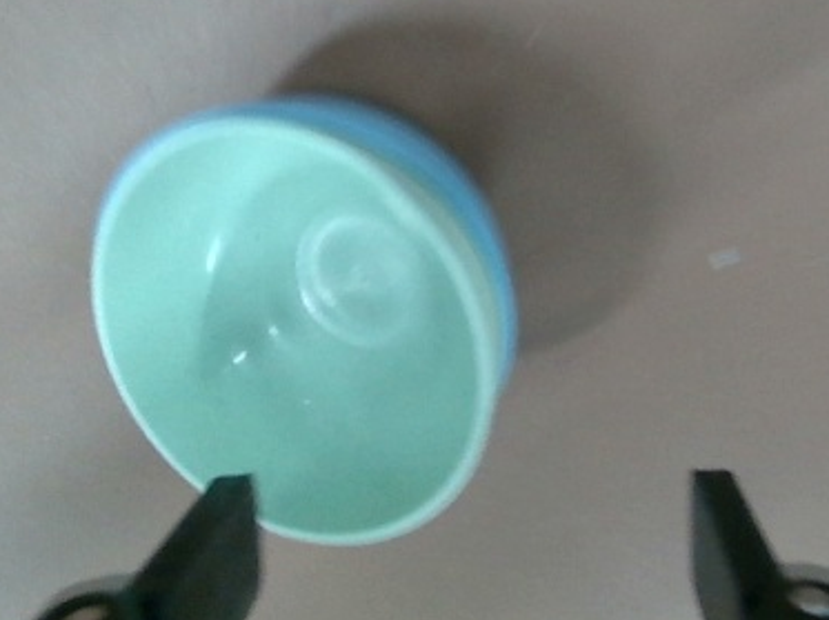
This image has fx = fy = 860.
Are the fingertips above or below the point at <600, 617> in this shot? above
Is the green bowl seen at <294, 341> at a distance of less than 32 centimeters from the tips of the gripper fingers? yes
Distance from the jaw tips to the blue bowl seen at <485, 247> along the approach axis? 9.8 centimeters
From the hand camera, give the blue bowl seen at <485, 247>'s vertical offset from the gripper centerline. up by 3.0 centimeters
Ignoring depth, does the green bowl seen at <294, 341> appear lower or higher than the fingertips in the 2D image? higher
